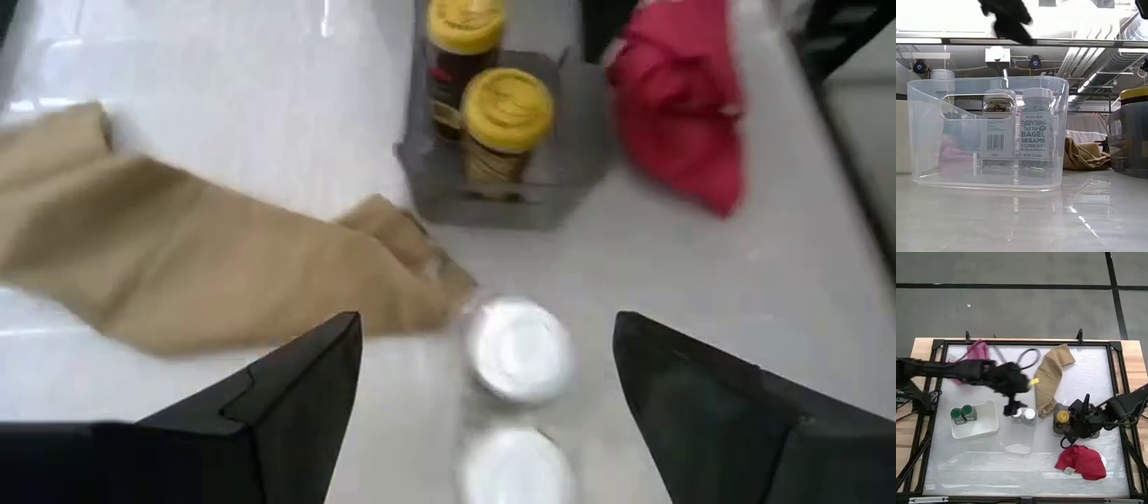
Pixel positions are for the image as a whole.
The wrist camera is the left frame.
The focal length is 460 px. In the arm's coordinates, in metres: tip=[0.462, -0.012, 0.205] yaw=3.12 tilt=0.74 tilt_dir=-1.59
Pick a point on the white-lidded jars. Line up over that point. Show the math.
White-lidded jars: at (519, 348)
Where the gripper would land: (466, 405)
Offset right in the image ≈ 0.022 m
Offset up in the image ≈ 0.016 m
Image right, in the arm's axes = (cos(yaw), sin(yaw)) = (cos(3.12), sin(3.12)) = (-1.000, 0.022)
Image up, in the arm's axes = (-sin(yaw), cos(yaw)) = (-0.022, -1.000)
Move = offset right × image right + offset up × image up = 0.022 × (-1.000, 0.022) + 0.016 × (-0.022, -1.000) = (-0.022, -0.016) m
Target = tip + move = (0.462, -0.012) + (-0.022, -0.016) = (0.440, -0.028) m
Length of the move = √((-0.022)² + (-0.016)²) = 0.027 m
Lined up before the move (within 0.02 m)? 0.027 ≥ 0.02, so no
